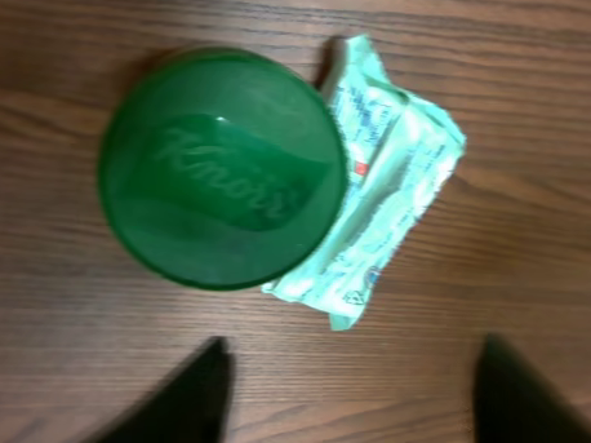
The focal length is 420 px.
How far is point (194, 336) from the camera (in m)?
0.22
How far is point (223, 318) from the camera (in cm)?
22.2
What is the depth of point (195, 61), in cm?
9.9
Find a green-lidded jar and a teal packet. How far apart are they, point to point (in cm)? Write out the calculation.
Green-lidded jar: at (223, 156), depth ≈ 10.8 cm
Teal packet: at (404, 140), depth ≈ 17.7 cm
Offset across the image ≈ 6.2 cm
Depth offset = 17.7 - 10.8 = 6.9 cm
Straight-line distance = sqrt(offset across the image^2 + depth offset^2) = sqrt(6.2^2 + 6.9^2) = 9.3 cm
